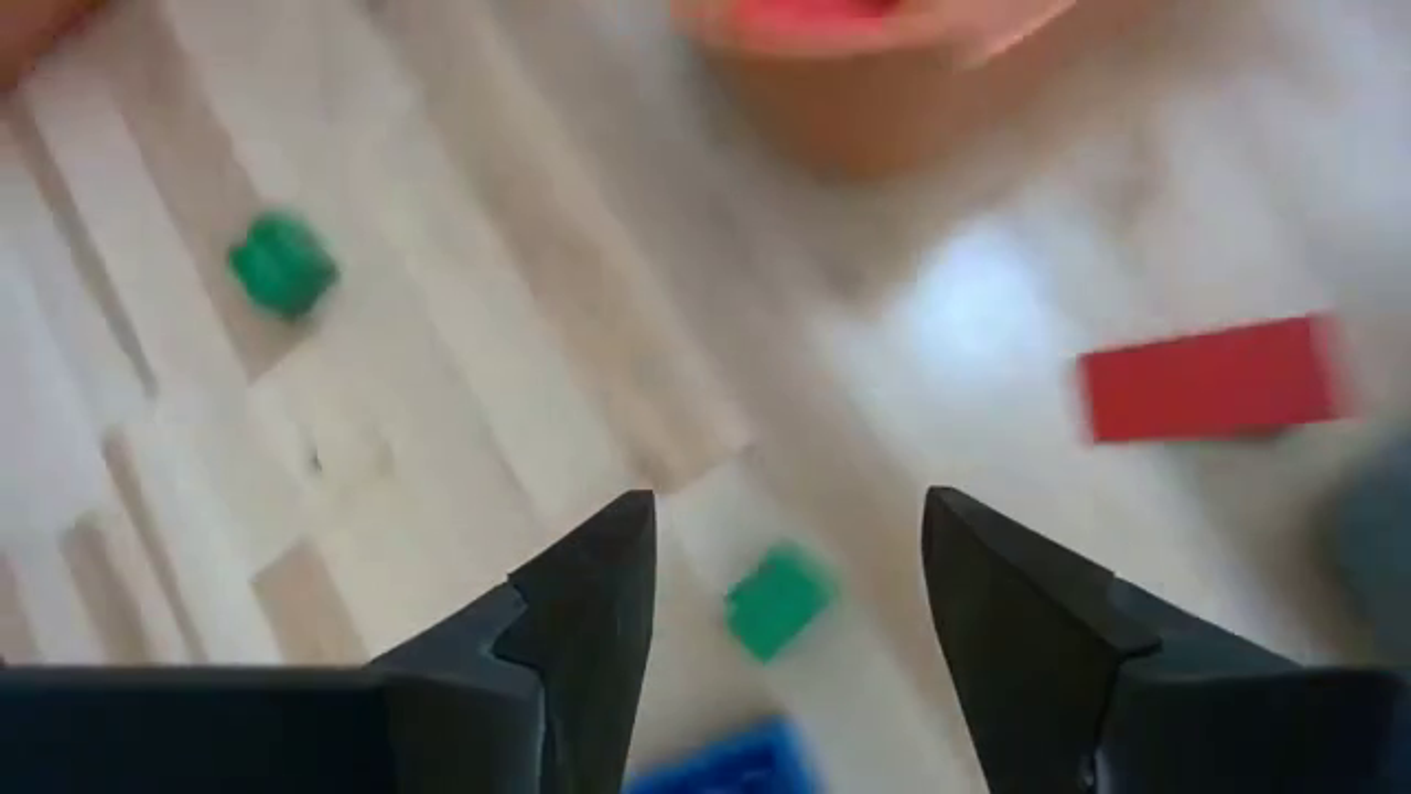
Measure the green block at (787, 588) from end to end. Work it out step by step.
Real span ≈ 3.7 cm
Edges: (738, 638), (816, 560)
Span in the image = √((816 - 738)² + (638 - 560)²) = 110 px
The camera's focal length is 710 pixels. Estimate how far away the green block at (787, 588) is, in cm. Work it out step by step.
Distance = focal length × real span / span in the image = 710 × 3.7 / 110 = 23.9 cm
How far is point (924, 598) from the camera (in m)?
0.235
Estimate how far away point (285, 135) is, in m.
0.311
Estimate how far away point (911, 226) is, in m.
0.244
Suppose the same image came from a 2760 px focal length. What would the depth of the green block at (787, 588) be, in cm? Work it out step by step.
Distance = focal length × real span / span in the image = 2760 × 3.7 / 110 = 92.8 cm
